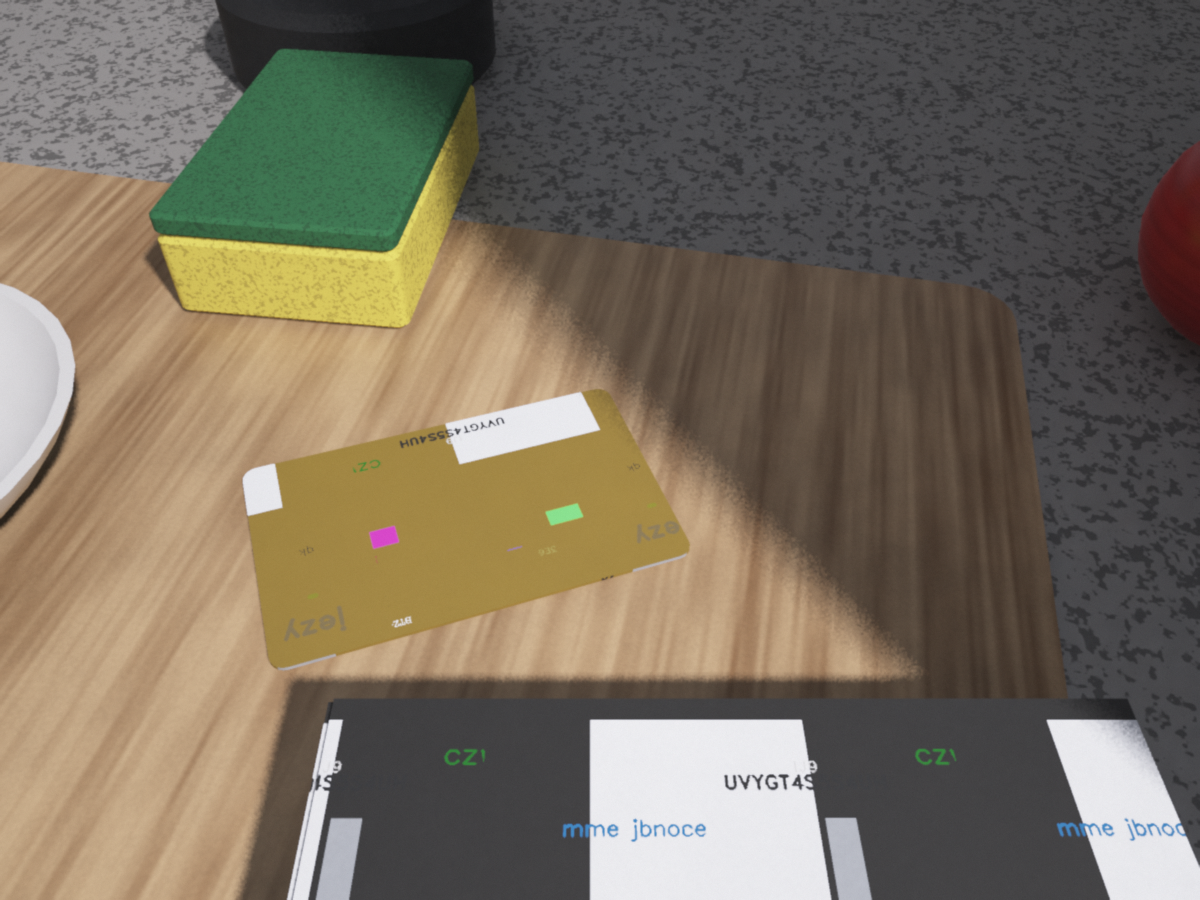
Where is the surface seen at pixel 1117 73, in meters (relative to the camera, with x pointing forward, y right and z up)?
(0.365, 0.192, 0.139)

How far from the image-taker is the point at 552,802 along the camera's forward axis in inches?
5.38

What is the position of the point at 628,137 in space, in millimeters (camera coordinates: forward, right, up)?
(328, 9, 104)

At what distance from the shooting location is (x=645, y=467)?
0.22 m

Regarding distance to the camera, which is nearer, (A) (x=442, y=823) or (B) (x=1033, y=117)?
(A) (x=442, y=823)

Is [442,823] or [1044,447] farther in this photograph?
[1044,447]

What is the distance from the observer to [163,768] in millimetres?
171

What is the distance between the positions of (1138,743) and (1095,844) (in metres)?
0.02

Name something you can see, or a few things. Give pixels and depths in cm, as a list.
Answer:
- sponge (323,189): 24.6 cm

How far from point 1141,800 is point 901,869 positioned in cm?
3.7

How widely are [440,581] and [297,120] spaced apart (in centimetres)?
14.6

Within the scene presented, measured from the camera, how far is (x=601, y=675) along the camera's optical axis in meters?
0.18

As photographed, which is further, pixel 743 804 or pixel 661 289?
pixel 661 289

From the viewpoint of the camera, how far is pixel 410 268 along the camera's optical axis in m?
0.25

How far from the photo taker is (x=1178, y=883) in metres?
0.13

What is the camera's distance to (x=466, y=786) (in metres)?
0.14

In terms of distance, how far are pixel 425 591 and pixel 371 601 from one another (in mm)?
11

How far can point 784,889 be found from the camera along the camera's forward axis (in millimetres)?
129
